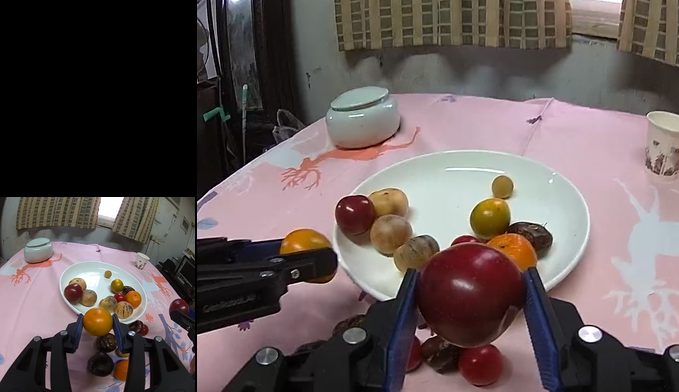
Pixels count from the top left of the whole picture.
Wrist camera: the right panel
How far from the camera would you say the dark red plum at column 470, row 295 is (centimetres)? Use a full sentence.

From where the picture was taken, the dark red plum at column 470, row 295 is about 9.9 cm away.

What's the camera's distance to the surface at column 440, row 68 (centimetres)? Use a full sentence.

From the viewpoint of this photo, the surface at column 440, row 68 is 113.5 cm away.

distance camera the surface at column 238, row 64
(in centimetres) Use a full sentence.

The depth at the surface at column 238, row 64 is 132.3 cm.

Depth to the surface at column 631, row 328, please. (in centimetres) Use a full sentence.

The surface at column 631, row 328 is at a depth of 19.6 cm.

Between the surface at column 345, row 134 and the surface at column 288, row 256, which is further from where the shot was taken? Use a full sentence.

When the surface at column 288, row 256 and the surface at column 345, row 134 are compared by camera distance, the farther is the surface at column 345, row 134.

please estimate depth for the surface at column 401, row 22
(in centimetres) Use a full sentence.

The camera sees the surface at column 401, row 22 at a depth of 104.8 cm.

